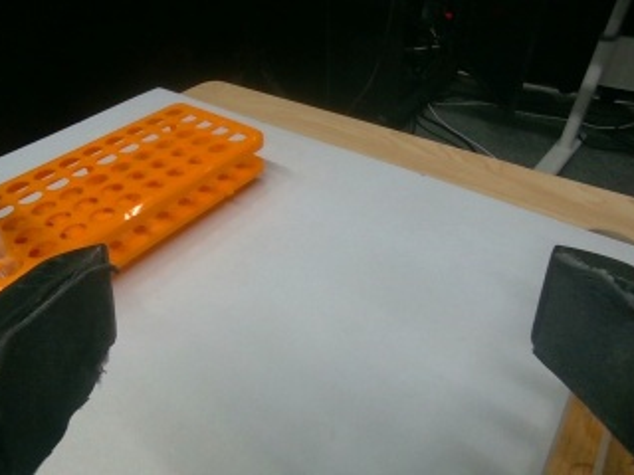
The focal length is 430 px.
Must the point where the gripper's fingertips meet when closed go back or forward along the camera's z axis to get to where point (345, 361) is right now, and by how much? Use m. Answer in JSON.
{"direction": "forward", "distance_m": 0.144}

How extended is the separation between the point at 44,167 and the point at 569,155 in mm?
1634

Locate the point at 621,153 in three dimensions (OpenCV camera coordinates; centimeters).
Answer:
(105.2, -29.3, 158.8)

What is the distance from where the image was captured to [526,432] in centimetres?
22.6

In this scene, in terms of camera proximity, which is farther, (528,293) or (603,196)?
(603,196)

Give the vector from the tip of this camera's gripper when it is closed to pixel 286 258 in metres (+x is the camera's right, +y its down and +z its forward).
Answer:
(-0.022, 0.007, 0.211)

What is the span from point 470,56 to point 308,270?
188.4cm

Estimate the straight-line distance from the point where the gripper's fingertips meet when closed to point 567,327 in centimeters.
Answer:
5.6

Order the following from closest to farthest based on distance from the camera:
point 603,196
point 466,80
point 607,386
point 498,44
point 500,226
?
1. point 607,386
2. point 500,226
3. point 603,196
4. point 498,44
5. point 466,80

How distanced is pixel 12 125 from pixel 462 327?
3.626ft

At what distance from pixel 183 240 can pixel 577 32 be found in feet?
6.301

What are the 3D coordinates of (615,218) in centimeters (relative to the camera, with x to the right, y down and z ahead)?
(24.8, -1.6, 38.2)

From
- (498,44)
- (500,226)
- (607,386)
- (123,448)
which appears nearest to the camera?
(607,386)

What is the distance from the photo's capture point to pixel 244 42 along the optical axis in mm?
1520

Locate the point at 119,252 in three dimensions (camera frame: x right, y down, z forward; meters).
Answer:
(-0.143, 0.011, 0.300)

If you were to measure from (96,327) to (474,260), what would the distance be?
0.951 ft

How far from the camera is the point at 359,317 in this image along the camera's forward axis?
0.281 meters

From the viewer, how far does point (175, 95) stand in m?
0.562

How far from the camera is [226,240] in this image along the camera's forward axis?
340 mm

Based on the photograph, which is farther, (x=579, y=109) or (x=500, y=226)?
(x=579, y=109)

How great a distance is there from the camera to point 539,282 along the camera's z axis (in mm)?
302

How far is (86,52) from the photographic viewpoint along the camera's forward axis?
3.543 ft

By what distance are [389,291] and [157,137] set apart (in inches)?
9.59

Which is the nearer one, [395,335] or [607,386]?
[607,386]

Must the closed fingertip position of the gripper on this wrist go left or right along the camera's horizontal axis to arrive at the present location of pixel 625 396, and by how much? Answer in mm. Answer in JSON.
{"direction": "right", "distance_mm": 50}

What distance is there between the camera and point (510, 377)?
0.818ft

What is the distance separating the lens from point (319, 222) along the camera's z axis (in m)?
0.355
